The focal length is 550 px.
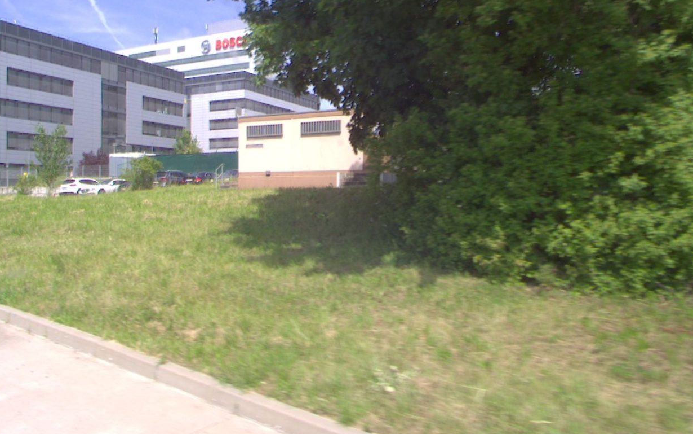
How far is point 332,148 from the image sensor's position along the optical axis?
80.2 feet

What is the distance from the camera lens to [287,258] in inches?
322

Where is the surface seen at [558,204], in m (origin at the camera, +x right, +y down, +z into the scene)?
(2.38, -0.15, 6.53)

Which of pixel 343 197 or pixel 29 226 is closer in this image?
pixel 29 226

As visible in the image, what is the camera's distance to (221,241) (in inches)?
352

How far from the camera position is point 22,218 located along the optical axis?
46.3 feet

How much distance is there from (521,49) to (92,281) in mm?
6086

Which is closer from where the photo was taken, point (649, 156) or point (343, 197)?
point (649, 156)

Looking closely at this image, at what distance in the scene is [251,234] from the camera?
10627mm

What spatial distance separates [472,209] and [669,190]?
6.70 ft

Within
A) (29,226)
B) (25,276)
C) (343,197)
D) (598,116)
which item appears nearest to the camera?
(598,116)

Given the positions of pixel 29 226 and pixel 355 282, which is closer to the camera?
pixel 355 282

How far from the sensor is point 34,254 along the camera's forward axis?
30.2ft

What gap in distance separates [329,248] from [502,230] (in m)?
3.10

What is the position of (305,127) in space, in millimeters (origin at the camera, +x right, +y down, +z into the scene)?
(-1905, -3916, 24933)

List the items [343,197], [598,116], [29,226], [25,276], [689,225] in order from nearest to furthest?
1. [689,225]
2. [598,116]
3. [25,276]
4. [29,226]
5. [343,197]

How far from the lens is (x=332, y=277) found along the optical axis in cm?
699

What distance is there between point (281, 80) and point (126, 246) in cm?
454

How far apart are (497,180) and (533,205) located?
0.49 meters

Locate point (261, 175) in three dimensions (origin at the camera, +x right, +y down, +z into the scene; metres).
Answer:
(-4.09, -1.91, 26.02)

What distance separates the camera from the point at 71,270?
785 centimetres

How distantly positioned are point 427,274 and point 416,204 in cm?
204

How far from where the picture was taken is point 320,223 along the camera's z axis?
39.5 ft
